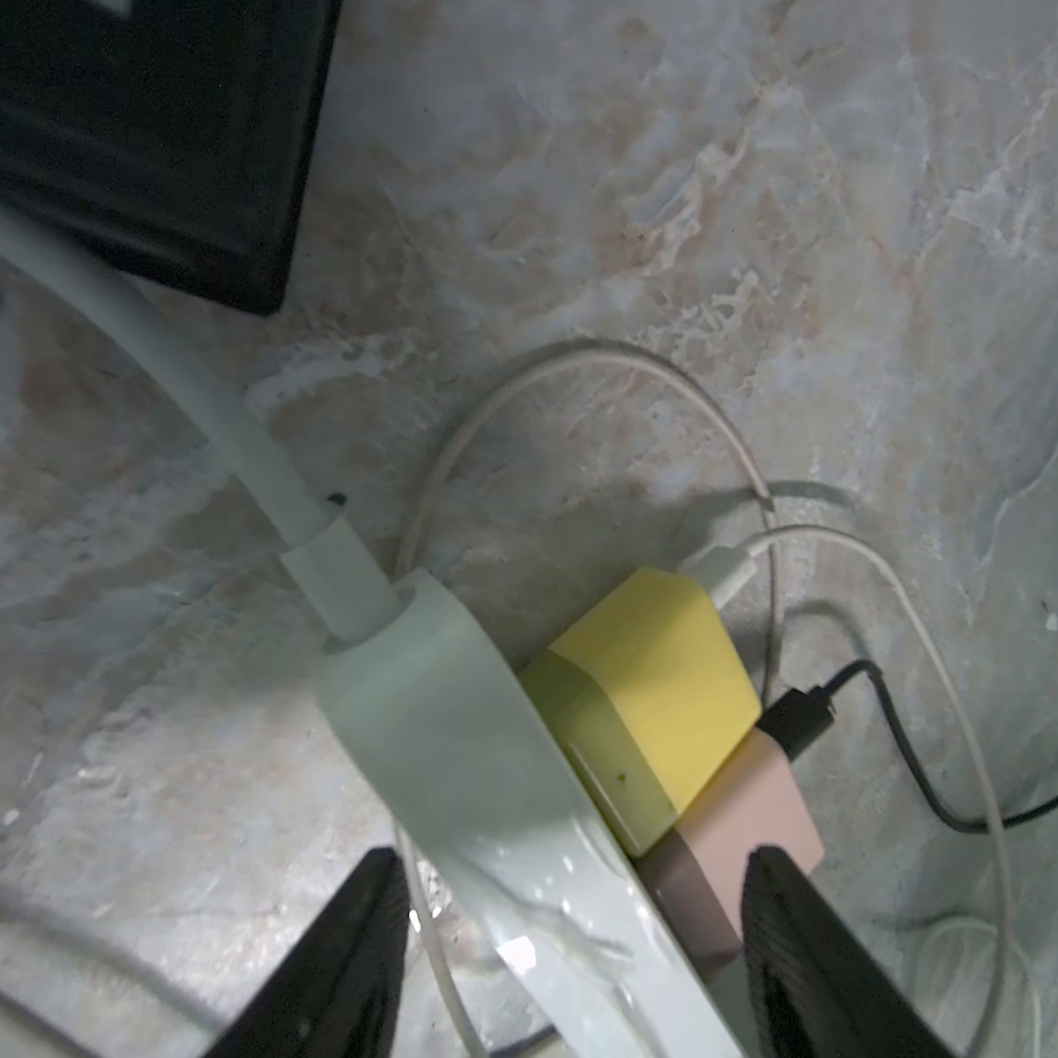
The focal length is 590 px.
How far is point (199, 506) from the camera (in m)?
0.111
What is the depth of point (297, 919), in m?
0.129
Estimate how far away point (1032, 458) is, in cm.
21.8
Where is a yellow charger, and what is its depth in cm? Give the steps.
Position in the image: (643, 696)
Edges: (594, 607), (705, 784)
Span in pixels = sqrt((705 - 594)^2 + (784 - 607)^2) = 209 px
Physical span ≈ 4.5 cm
Distance from the camera = focal length * physical span / span in pixels = 590 * 4.5 / 209 = 12.7 cm
